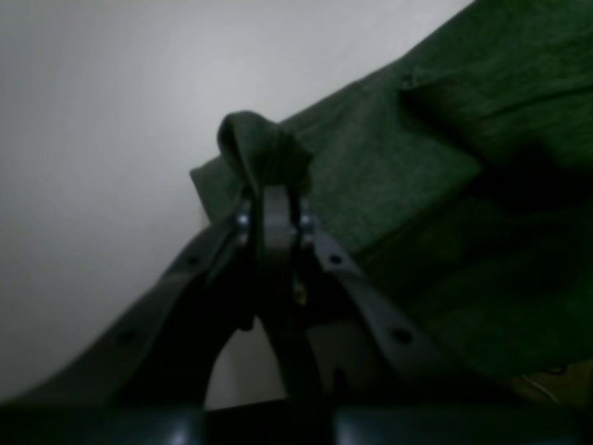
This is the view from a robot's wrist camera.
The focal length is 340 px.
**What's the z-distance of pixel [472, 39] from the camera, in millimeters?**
Approx. 142 mm

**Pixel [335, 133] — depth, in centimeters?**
Approx. 14.7 cm

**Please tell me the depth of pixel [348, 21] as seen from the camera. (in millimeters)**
Approx. 161 mm

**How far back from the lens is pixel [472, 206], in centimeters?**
Approx. 15.0 cm

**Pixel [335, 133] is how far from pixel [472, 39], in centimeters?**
Approx. 6.5 cm

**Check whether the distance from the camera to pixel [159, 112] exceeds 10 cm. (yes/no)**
Yes

